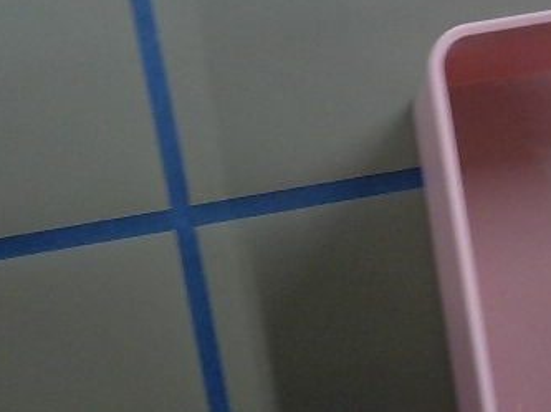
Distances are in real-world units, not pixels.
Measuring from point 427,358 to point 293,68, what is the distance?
14.8 cm

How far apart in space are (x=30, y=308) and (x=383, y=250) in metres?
0.165

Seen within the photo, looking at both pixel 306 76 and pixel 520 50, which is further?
pixel 306 76

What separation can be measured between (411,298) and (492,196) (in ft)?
0.198

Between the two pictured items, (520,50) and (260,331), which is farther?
(260,331)

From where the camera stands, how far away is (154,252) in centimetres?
35.9

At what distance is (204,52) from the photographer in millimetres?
355

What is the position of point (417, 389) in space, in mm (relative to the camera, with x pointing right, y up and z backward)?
(67, -86, -358)

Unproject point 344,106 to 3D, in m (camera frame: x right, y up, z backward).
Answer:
(0.032, 0.046, -0.353)

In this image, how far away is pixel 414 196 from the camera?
354mm

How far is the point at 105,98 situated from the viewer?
14.04 inches

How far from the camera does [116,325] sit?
0.361m

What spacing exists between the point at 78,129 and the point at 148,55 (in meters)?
0.047

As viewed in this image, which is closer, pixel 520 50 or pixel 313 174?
pixel 520 50

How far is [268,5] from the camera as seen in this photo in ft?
1.158

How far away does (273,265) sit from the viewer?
358mm

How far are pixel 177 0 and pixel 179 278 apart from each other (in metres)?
0.128

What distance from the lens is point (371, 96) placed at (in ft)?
1.158

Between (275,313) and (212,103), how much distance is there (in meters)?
0.102

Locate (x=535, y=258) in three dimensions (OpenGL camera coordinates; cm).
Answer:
(11.9, -2.4, -34.9)

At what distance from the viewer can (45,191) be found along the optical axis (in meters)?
0.359
